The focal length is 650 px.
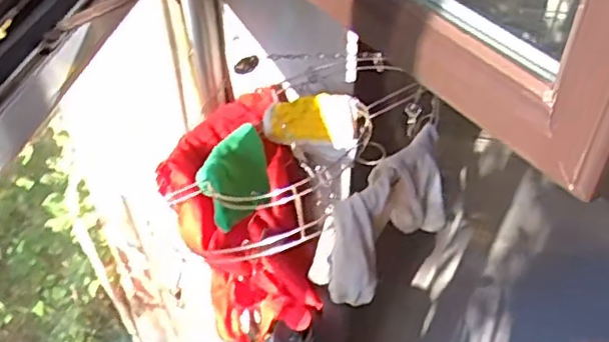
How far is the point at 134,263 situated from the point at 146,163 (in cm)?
32.2

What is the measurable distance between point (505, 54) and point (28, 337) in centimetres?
173.6

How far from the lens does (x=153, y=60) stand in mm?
909

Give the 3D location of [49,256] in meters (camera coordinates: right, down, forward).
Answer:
(-0.623, 0.209, 1.591)

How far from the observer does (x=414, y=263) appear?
6.038ft

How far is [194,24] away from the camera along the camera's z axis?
0.829 m

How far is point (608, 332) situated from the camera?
170.4cm

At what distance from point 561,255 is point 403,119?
1032mm

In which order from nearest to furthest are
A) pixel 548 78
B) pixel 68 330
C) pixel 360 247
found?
pixel 548 78, pixel 360 247, pixel 68 330

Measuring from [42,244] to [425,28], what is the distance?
1.377m

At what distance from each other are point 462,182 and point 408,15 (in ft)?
6.047

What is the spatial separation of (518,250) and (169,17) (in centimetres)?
135.0

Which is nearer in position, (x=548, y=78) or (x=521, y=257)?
(x=548, y=78)

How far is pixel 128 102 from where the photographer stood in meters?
1.001

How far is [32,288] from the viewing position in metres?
1.731

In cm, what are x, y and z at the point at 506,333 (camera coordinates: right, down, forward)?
(51.7, 41.7, 166.7)

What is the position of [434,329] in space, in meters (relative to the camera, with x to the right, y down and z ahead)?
(0.340, 0.416, 1.705)

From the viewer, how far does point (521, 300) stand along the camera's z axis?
1.684 meters

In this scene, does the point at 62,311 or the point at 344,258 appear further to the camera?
the point at 62,311

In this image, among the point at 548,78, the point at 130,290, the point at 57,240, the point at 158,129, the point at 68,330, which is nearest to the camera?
the point at 548,78

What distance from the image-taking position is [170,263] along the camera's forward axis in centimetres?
129.6

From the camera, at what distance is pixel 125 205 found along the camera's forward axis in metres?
1.193

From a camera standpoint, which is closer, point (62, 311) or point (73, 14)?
point (73, 14)
